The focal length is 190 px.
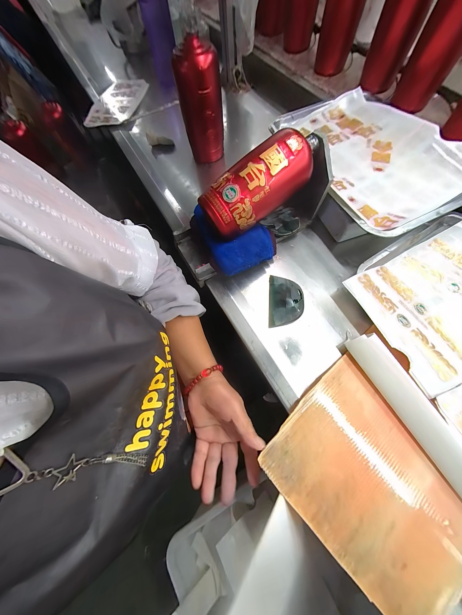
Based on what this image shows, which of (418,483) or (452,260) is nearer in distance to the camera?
(418,483)

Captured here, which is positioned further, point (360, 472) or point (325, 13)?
point (325, 13)

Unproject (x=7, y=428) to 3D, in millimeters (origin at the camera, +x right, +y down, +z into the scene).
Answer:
(-135, 74, 118)

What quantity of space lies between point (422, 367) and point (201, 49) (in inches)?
23.44

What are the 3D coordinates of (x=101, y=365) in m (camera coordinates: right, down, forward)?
(-0.098, 0.044, 0.147)

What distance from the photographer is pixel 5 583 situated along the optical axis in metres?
0.117

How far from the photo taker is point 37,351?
0.130m

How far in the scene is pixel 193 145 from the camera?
1.430 ft

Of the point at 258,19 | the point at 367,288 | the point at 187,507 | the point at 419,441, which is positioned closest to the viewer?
the point at 419,441

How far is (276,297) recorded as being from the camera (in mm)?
327

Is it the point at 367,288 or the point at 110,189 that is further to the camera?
the point at 110,189

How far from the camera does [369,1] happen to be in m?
0.491

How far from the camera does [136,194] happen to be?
92.1cm

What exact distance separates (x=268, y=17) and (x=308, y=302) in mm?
881

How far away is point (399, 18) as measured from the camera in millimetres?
398

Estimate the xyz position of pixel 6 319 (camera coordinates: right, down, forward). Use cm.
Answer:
(-13.9, 0.7, 12.1)

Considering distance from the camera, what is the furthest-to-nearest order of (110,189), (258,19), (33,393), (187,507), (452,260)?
(110,189)
(187,507)
(258,19)
(452,260)
(33,393)

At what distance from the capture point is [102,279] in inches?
7.88

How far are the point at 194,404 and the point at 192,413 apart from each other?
1.4 cm

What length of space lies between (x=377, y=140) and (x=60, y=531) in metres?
0.697

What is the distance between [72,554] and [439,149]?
723 mm

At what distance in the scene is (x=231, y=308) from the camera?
1.074 feet

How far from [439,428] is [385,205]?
329mm
